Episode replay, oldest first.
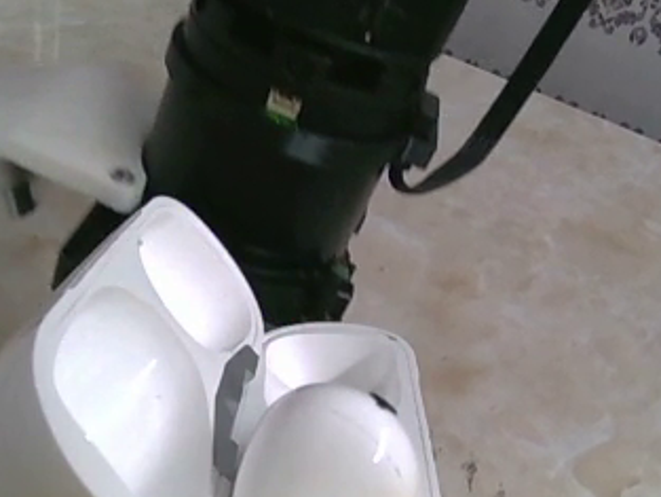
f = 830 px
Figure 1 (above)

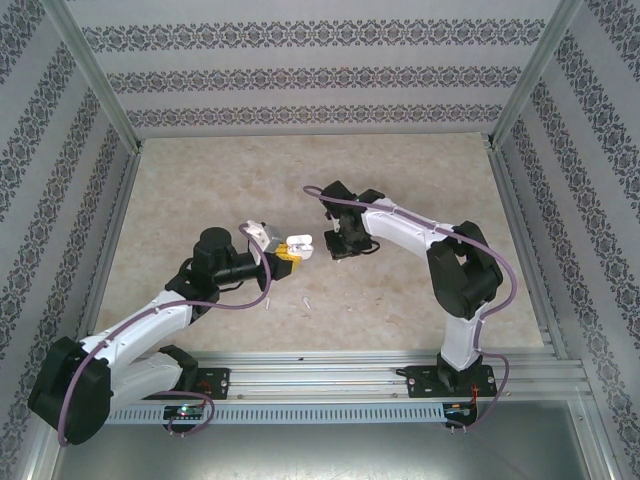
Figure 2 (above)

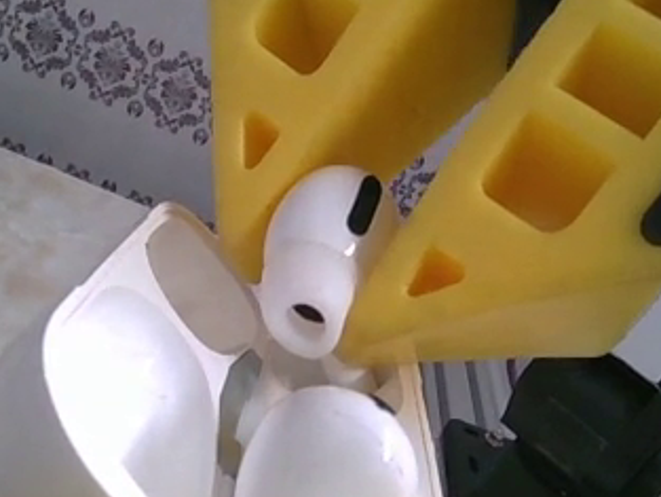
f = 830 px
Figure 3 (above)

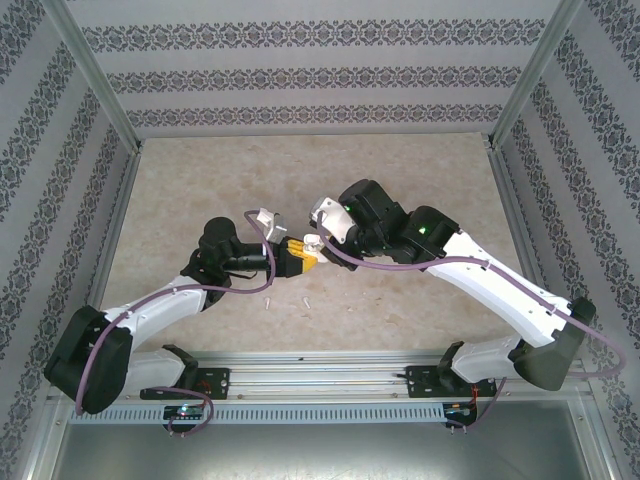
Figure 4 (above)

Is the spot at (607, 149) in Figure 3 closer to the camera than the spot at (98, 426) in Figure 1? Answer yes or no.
No.

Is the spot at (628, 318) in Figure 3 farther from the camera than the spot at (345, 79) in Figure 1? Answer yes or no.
No.

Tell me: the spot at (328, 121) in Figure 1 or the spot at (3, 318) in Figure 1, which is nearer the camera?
spot at (328, 121) in Figure 1

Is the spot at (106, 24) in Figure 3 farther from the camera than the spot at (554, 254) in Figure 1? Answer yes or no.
Yes.

